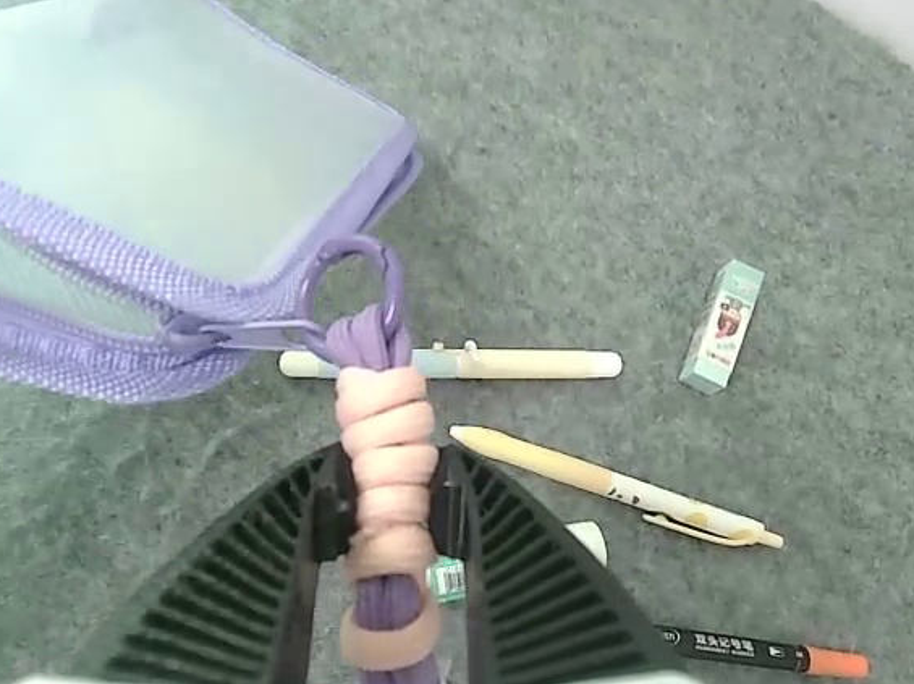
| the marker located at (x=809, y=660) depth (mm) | 283 |
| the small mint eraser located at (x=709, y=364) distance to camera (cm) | 31.7 |
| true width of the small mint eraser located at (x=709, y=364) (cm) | 2.0 |
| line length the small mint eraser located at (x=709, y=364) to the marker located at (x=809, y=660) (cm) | 12.0 |
